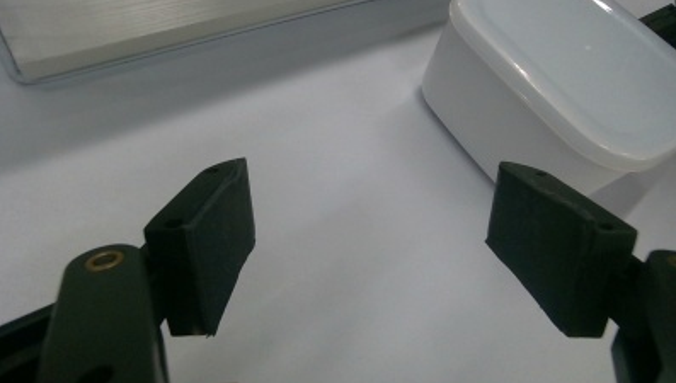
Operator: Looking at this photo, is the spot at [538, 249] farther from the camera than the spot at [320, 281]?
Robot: No.
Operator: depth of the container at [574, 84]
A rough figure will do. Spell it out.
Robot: One hundred sixty-five millimetres.
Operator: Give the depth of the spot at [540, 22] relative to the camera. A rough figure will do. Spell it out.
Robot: One hundred eighty-six millimetres.
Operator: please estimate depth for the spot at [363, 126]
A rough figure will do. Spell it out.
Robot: Two hundred fourteen millimetres.
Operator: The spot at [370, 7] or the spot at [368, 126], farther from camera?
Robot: The spot at [370, 7].
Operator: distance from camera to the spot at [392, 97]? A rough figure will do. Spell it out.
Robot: Two hundred thirty millimetres.
